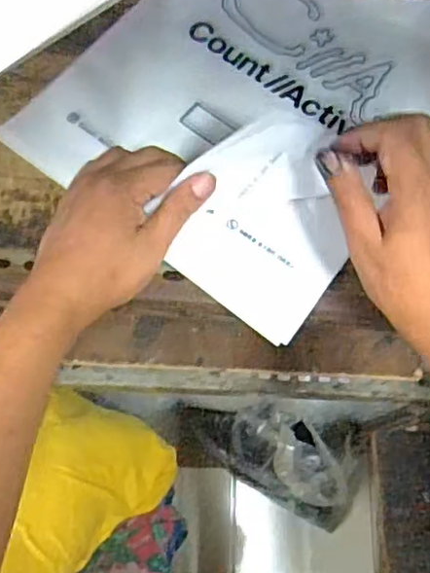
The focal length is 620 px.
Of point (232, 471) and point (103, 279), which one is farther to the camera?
point (232, 471)

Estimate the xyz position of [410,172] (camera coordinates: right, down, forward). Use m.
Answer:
(0.114, -0.066, 0.353)

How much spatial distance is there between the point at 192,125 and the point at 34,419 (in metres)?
0.25

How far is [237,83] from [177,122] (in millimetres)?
62

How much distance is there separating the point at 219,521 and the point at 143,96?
45.15 inches

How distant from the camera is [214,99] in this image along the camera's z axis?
496 millimetres

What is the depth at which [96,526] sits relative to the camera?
1007 millimetres

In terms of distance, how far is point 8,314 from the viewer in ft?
1.22

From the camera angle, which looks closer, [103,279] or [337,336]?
[103,279]

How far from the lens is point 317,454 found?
1235mm

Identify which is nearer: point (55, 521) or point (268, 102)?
point (268, 102)

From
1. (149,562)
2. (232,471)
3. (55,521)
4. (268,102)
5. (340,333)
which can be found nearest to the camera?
(268,102)

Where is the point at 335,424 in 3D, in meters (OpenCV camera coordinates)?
(0.251, 0.287, 1.291)

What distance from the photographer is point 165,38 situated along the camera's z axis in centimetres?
51.4

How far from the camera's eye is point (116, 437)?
1056 mm

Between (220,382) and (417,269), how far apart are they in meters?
0.45

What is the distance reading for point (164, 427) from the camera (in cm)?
138.7

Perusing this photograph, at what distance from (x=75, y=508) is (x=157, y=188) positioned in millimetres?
683

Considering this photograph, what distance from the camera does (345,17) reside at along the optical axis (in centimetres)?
53.1

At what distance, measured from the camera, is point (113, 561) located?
1061 millimetres

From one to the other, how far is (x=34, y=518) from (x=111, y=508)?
0.637 feet

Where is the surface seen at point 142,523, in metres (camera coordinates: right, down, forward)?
(-0.126, 0.411, 1.090)

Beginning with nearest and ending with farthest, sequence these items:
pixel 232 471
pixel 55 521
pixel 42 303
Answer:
pixel 42 303 → pixel 55 521 → pixel 232 471
